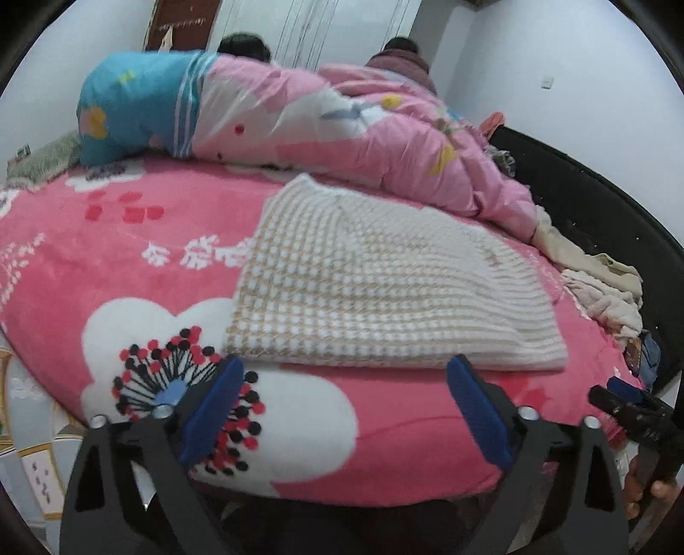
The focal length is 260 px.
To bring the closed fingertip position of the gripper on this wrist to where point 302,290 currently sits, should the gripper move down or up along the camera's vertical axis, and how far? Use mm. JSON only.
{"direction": "up", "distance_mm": 32}

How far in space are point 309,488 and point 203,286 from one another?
8.28 inches

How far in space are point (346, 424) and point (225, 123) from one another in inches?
21.37

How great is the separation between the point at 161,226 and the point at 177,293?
5.66 inches

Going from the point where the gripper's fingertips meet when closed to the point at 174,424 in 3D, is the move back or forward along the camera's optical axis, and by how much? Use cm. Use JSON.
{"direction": "back", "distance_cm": 6.9}

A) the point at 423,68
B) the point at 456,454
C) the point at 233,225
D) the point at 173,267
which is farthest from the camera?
the point at 423,68

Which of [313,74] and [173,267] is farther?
[313,74]

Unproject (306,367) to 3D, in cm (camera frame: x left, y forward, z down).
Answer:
(2.9, 20.6, 6.5)

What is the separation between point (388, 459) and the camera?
17.8cm

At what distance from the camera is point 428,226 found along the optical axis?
0.354 meters

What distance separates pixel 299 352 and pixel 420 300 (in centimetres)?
13.2

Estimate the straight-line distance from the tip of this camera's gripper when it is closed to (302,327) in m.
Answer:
0.086

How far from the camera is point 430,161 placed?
1.788ft

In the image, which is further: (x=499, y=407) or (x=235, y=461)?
(x=235, y=461)

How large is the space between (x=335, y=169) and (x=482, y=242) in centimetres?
34.0

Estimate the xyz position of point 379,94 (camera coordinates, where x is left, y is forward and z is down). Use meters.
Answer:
(-0.108, 0.603, -0.556)

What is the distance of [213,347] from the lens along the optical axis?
0.193 m

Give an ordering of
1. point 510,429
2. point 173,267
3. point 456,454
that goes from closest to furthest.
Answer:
point 510,429 → point 456,454 → point 173,267

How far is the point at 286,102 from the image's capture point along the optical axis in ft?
1.360

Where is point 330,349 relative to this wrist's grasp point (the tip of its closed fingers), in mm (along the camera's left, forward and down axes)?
(9, 72, 14)

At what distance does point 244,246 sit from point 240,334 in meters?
0.144

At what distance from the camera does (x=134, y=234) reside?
0.265 metres

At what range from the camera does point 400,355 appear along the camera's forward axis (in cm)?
21.1

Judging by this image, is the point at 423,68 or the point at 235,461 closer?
the point at 235,461

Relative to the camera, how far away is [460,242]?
350 millimetres

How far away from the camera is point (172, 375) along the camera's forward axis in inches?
6.51

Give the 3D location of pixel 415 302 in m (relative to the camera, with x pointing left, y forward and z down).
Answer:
(-0.074, 0.257, 0.016)
